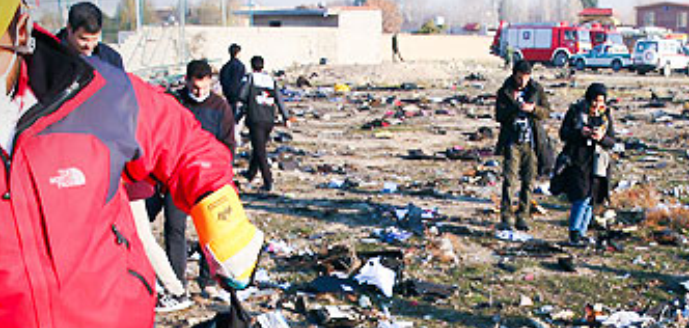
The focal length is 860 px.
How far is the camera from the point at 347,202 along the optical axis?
10.8 metres

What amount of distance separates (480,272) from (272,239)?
2.20 metres

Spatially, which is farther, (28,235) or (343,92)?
(343,92)

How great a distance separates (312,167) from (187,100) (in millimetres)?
6347

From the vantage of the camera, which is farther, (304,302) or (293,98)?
(293,98)

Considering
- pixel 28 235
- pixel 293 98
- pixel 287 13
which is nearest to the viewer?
pixel 28 235

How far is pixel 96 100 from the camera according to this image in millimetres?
2124

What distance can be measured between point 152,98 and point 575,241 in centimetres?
703

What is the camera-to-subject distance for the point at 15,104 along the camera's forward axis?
209 cm

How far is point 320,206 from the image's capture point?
34.6 feet

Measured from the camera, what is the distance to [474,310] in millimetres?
6616

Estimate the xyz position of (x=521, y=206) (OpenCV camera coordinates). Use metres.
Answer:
(1.96, 0.47, 9.27)

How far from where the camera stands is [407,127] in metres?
18.5

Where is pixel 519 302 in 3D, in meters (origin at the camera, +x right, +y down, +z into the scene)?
(1.43, 1.12, 6.81)

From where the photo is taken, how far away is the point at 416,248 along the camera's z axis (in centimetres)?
839

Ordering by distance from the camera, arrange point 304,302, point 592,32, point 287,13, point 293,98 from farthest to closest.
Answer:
point 287,13 → point 592,32 → point 293,98 → point 304,302

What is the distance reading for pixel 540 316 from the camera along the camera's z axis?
6.48 m

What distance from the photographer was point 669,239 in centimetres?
850

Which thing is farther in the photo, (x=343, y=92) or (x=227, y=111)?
(x=343, y=92)

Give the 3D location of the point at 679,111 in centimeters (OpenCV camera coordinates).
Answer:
(874, -139, 2170)

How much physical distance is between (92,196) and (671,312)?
5361 millimetres

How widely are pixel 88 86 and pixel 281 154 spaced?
41.1 feet

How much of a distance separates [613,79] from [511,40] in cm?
1124
